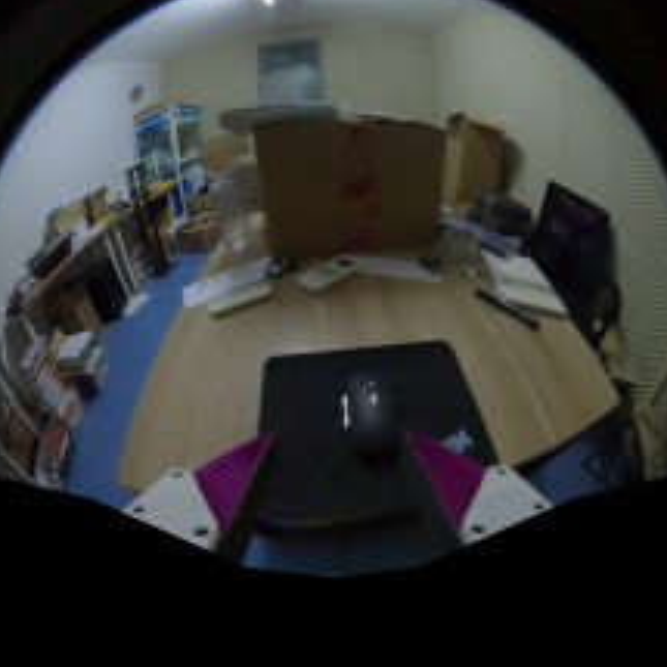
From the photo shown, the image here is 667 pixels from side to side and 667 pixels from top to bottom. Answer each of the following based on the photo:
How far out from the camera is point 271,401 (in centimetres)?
30.8

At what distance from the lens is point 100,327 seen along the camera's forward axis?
1605 millimetres

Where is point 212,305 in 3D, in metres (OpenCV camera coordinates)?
(-0.215, -0.050, 0.449)

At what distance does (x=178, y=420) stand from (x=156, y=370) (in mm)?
114

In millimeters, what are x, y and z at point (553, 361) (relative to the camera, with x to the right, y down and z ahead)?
(362, 47, 332)

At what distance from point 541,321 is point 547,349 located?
0.273 ft

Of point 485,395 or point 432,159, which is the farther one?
point 432,159

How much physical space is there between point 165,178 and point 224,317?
330.5 cm

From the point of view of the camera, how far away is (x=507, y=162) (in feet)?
5.213

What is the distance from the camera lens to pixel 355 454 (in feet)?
0.837

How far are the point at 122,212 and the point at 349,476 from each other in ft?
8.860

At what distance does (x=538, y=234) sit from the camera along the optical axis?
1.069 metres

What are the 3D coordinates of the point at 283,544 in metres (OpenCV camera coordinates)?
(-0.170, 0.728, 0.707)

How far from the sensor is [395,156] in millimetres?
463

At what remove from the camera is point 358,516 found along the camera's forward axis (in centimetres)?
20.8

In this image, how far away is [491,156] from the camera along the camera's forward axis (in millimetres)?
1535

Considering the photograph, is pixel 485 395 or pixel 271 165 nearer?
pixel 485 395

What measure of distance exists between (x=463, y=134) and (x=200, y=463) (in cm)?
235.1

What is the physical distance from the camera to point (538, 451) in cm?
23.0

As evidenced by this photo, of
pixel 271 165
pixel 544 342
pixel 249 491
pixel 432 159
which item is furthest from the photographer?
pixel 432 159

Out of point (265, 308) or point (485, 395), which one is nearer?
point (485, 395)

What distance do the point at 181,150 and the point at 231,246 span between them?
3.299 metres

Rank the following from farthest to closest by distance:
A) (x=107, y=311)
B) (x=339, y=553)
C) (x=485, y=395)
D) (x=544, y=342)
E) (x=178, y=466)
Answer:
(x=107, y=311), (x=339, y=553), (x=544, y=342), (x=485, y=395), (x=178, y=466)
